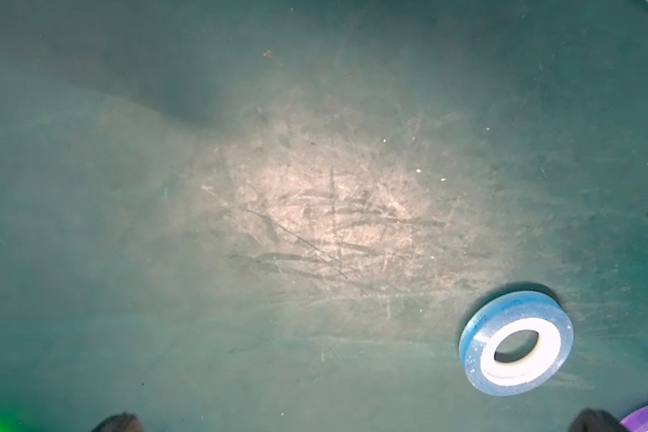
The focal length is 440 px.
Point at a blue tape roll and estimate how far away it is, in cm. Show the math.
Position in the image: (521, 309)
Opposite edges: (464, 368), (567, 317)
Span in the image = √((567 − 464)² + (368 − 317)²) = 115 px
True span ≈ 5.3 cm
Distance from the camera = focal length × true span / span in the image = 440 × 5.3 / 115 = 20.3 cm
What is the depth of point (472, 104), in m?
0.162
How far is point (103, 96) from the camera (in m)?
0.142
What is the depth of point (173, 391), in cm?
19.6
